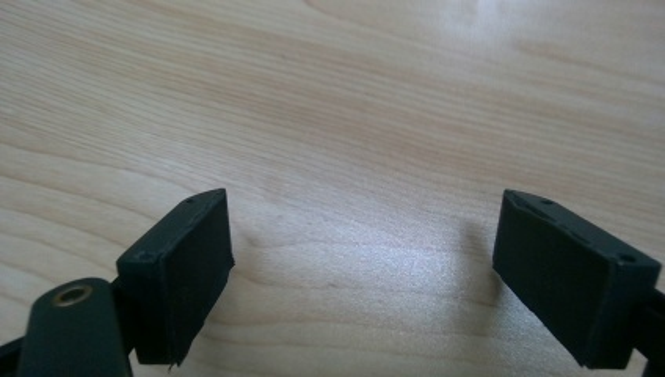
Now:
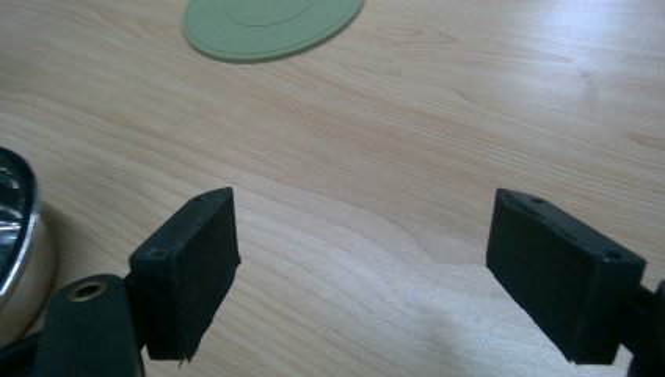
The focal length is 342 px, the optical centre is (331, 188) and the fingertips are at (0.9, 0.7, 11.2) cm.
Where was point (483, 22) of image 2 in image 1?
out of view
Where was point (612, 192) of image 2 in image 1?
[491, 119]
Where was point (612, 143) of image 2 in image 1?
[493, 54]
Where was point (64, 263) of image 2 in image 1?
out of view
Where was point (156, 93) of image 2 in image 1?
out of view
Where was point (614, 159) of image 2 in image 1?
[494, 75]
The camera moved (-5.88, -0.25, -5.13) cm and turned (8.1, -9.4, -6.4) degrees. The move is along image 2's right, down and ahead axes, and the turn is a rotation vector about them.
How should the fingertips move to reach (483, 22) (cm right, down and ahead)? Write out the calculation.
In image 1: out of view, so can't triangulate
Depth by eye: about 24.5 cm
Right of the camera = (x - centre x) * depth / focal length = (483 - 331) * 24.5 / 342 = 10.9 cm
Down from the camera = (y - centre y) * depth / focal length = (22 - 188) * 24.5 / 342 = -11.9 cm
From the fingertips = (right, down, depth) - fingertips = (10.9, -11.9, 24.5) - (0.9, 0.7, 11.2) = (10.0, -12.6, 13.3) cm
Between the fingers? no
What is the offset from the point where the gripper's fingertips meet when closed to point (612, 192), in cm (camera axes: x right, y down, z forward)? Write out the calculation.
In image 1: (491, 119)
Lens distortion: small
Corrected for the turn = (491, 119) rotated by (-8.1, 9.4, 6.4) degrees = (567, 187)
Parallax in x = 567 - 612 = -45 px
Pixels from centre = 567 - 331 = 236 px
Depth = (focal length * move right - pixels from centre * move ahead) / parallax = (342 * (-5.88) - 236 * (-5.13)) / (-45) = (-2010.96 - (-1210.68)) / (-45) = -800.28 / (-45) = 17.8 cm
Right of the camera: about 14.8 cm
Down from the camera: about 0.2 cm
From the fingertips = (right, down, depth) - fingertips = (14.8, 0.2, 17.8) - (0.9, 0.7, 11.2) = (13.9, -0.5, 6.6) cm
Between the fingers? no
